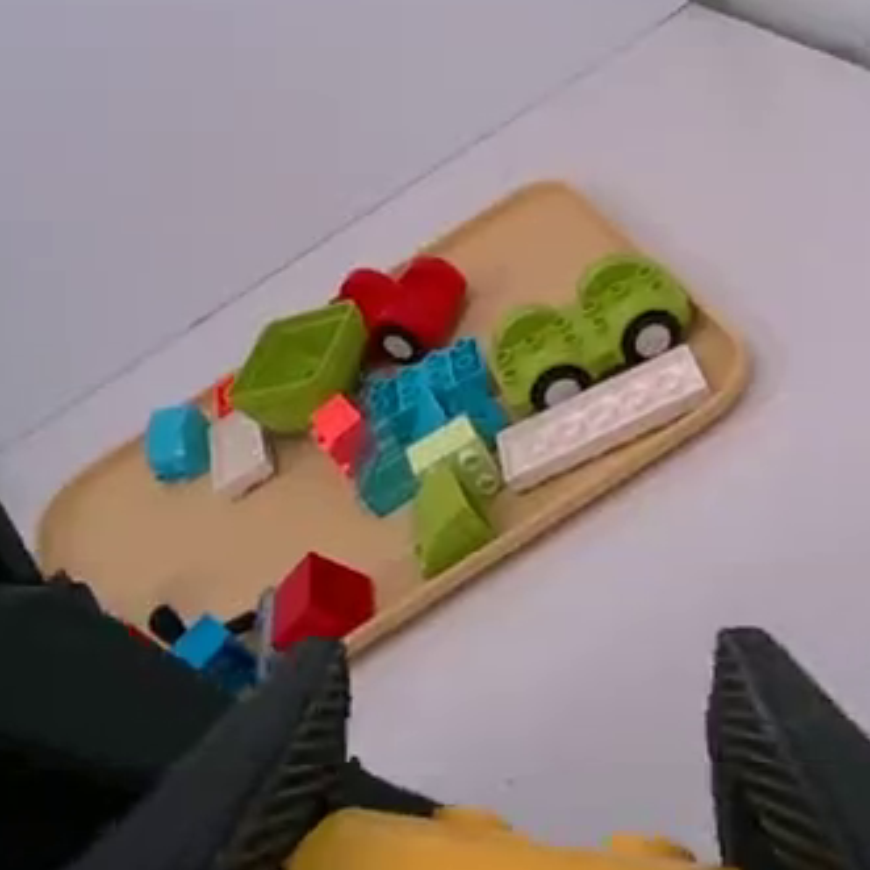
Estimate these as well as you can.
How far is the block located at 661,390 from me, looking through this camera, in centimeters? Looks like 44.7cm.
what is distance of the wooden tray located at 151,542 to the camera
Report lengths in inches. It's about 22.0in away.
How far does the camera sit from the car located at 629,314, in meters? The depth is 0.470m.
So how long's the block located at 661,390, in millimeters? 97mm, roughly.
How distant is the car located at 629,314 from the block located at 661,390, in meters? 0.042m or so.
